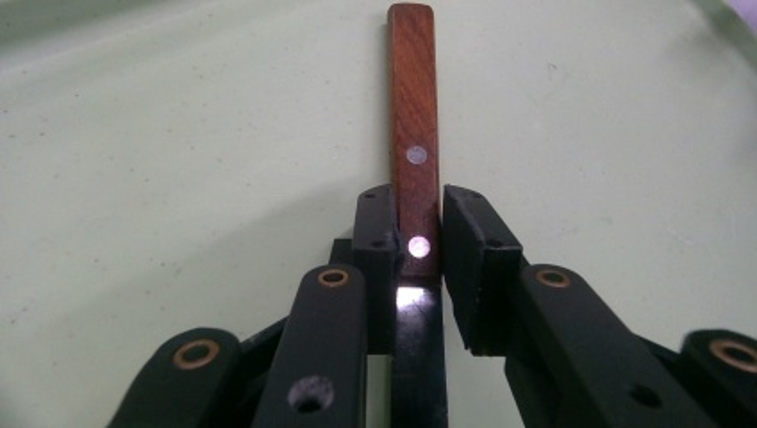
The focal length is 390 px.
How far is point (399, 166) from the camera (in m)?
0.101
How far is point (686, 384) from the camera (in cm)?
5.6
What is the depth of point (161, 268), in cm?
9.0
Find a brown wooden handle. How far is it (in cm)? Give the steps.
Pixel: (422, 186)
Endpoints: (393, 141), (436, 140)
Size in the image = sqrt((436 - 393)^2 + (141 - 140)^2) = 43 px
True size ≈ 1.1 cm
Depth = focal length * true size / size in the image = 390 * 1.1 / 43 = 10.0 cm
